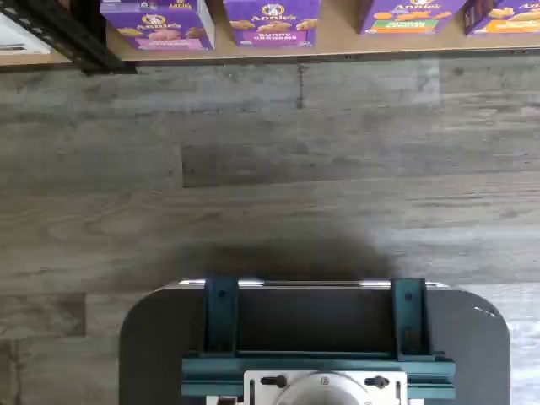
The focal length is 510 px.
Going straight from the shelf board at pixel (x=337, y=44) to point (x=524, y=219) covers 48.2cm.
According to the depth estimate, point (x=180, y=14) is 73.6cm from the camera.
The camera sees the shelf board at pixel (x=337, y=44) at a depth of 92.0cm.
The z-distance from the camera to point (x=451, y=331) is 65.8cm.
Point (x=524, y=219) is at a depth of 97.2cm.
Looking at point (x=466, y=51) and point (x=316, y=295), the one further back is point (x=466, y=51).
